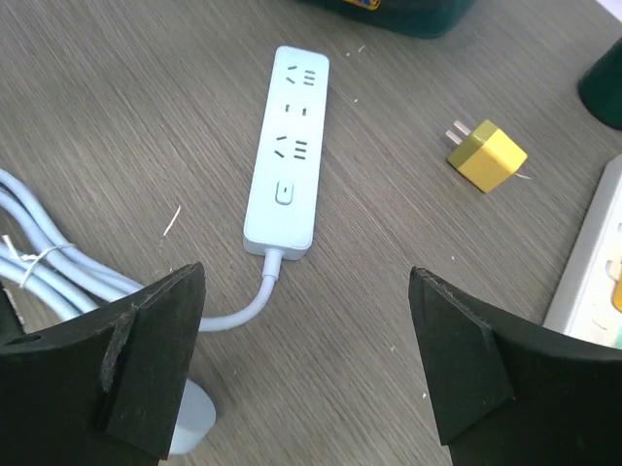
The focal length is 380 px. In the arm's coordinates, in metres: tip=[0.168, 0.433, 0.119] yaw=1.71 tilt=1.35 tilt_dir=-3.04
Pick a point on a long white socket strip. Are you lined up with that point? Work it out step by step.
Long white socket strip: pixel (279, 222)
Spot straight below the gripper: (277, 333)
Error right in the picture: about -0.005 m
Error up in the picture: about 0.062 m
Picture right, in the arm's axes = (cos(yaw), sin(yaw)) = (cos(1.71), sin(1.71)) = (-0.139, 0.990)
Picture up, in the arm's axes = (-sin(yaw), cos(yaw)) = (-0.990, -0.139)
Move = error right * picture right + error up * picture up = -0.005 * (-0.139, 0.990) + 0.062 * (-0.990, -0.139) = (-0.061, -0.014) m
New position = tip + move = (0.168, 0.433) + (-0.061, -0.014) = (0.107, 0.419) m
Distance to move = sqrt((-0.061)^2 + (-0.014)^2) = 0.063 m
Lined up (within 0.02 m)? 0.063 >= 0.02, so no
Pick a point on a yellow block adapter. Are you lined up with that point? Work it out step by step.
Yellow block adapter: pixel (487, 157)
Spot straight below the gripper: (277, 333)
Error right in the picture: about 0.151 m
Error up in the picture: about 0.132 m
Picture right, in the arm's axes = (cos(yaw), sin(yaw)) = (cos(1.71), sin(1.71)) = (-0.139, 0.990)
Picture up, in the arm's axes = (-sin(yaw), cos(yaw)) = (-0.990, -0.139)
Move = error right * picture right + error up * picture up = 0.151 * (-0.139, 0.990) + 0.132 * (-0.990, -0.139) = (-0.152, 0.131) m
New position = tip + move = (0.168, 0.433) + (-0.152, 0.131) = (0.016, 0.564) m
Distance to move = sqrt((-0.152)^2 + 0.131^2) = 0.201 m
Lined up (within 0.02 m)? 0.201 >= 0.02, so no
